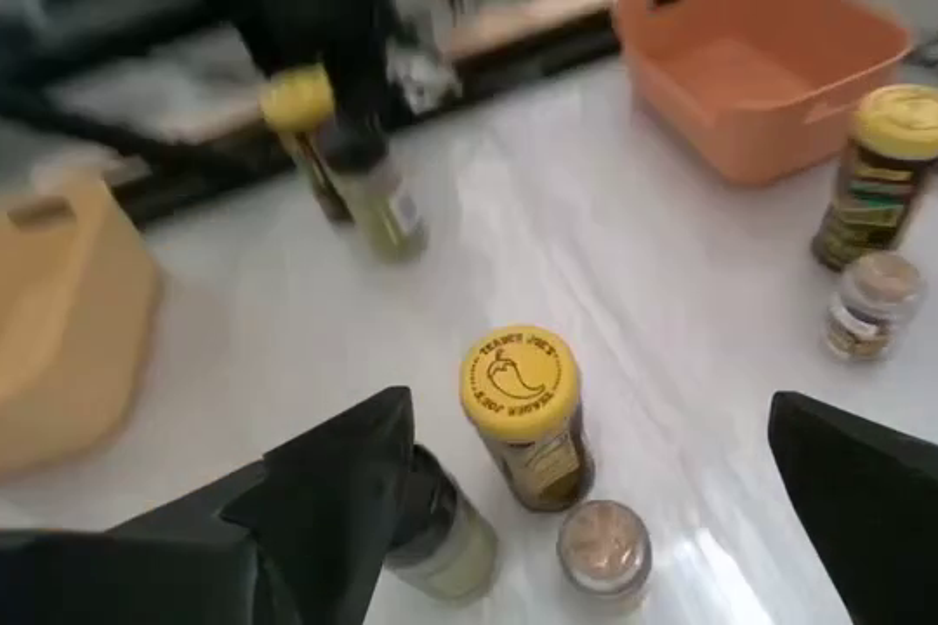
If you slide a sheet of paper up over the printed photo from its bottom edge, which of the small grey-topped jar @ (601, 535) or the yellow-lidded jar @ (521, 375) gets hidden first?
the small grey-topped jar
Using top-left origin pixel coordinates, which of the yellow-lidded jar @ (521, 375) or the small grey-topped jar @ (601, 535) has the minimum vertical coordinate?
the yellow-lidded jar
